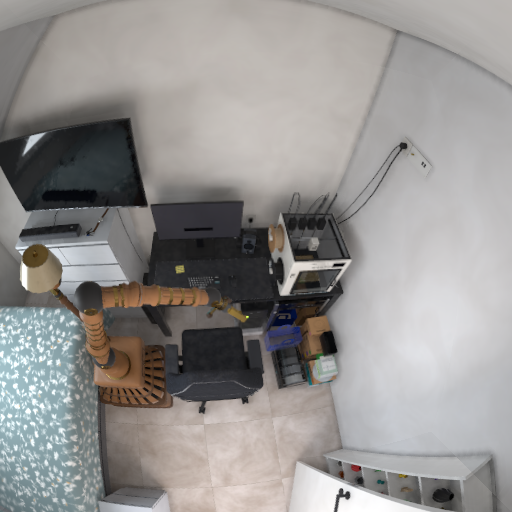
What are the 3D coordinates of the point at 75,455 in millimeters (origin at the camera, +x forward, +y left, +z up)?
(1008, 1145, -1265)

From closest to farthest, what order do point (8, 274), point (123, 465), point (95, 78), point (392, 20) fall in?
1. point (392, 20)
2. point (95, 78)
3. point (123, 465)
4. point (8, 274)

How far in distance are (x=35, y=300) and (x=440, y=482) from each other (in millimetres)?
3877

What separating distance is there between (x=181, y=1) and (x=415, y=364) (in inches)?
88.37

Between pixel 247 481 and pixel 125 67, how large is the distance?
306.6 cm

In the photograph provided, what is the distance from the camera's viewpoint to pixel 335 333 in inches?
84.72

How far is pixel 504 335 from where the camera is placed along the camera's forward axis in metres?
0.635

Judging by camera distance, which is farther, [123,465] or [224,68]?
[123,465]

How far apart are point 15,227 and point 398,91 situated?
10.684 feet

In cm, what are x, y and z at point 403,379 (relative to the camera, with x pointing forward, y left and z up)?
(123.3, -86.6, -72.5)

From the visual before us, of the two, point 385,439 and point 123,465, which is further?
point 123,465

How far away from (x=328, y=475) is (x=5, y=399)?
2304 mm

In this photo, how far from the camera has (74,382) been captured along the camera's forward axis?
129.4cm

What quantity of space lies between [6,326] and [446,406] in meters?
2.931

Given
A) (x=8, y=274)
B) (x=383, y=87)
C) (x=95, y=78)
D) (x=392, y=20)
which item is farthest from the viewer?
(x=8, y=274)

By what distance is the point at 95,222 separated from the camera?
1.483 meters

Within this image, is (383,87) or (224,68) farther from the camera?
(383,87)

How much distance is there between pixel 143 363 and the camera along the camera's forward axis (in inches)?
61.73

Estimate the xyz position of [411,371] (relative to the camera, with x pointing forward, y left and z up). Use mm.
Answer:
(1175, -873, -648)

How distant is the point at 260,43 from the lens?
1.051 m

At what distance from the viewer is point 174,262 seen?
6.426 feet

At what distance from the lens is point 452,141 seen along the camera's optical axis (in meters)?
0.850

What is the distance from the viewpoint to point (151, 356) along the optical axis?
176.6 cm
